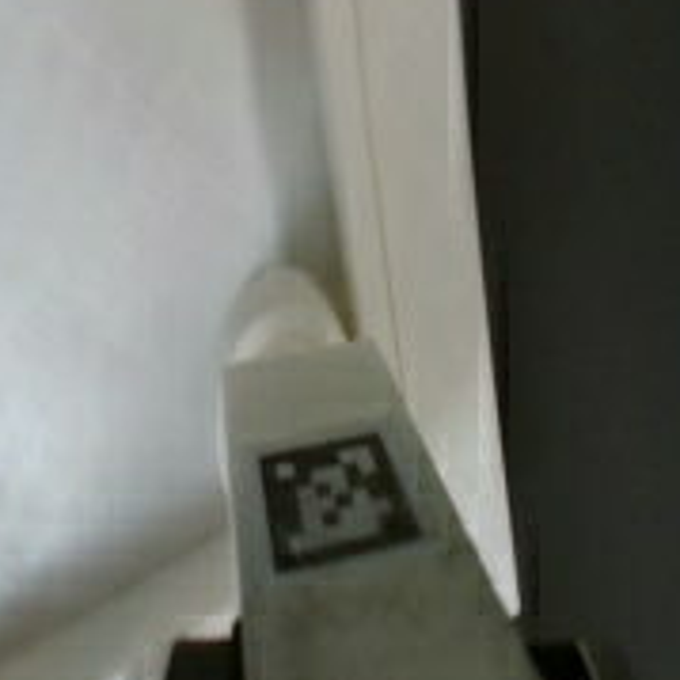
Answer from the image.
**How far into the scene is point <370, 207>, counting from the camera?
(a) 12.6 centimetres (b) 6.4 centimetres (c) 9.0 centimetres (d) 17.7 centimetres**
a

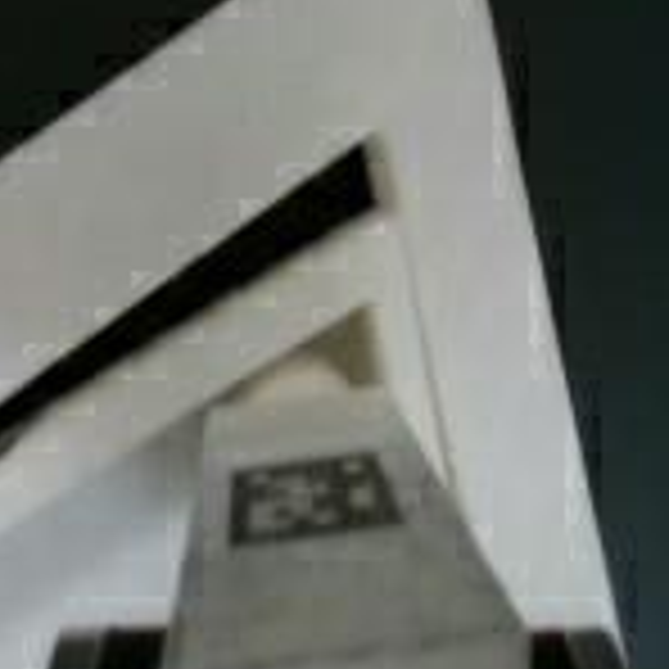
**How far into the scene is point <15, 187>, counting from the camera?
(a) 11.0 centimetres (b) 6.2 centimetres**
a

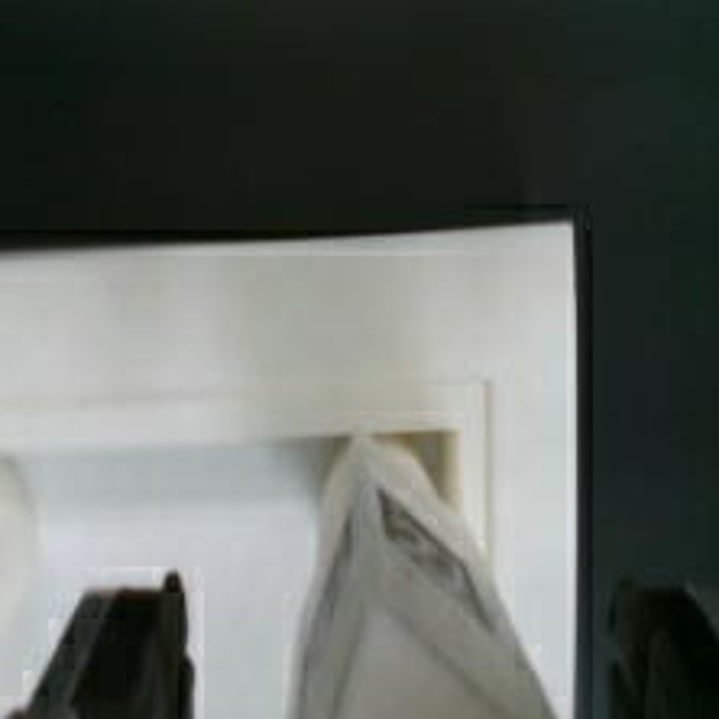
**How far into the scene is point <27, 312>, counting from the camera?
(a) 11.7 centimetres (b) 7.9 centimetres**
a

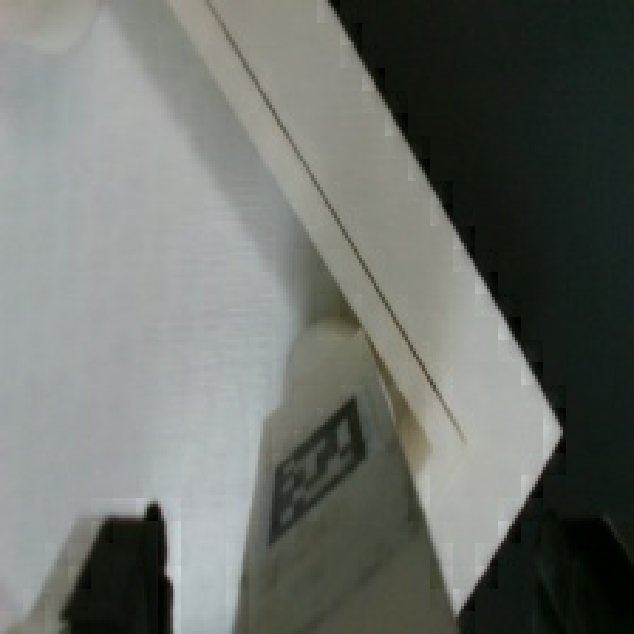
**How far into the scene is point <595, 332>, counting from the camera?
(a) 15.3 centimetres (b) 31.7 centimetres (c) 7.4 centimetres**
a

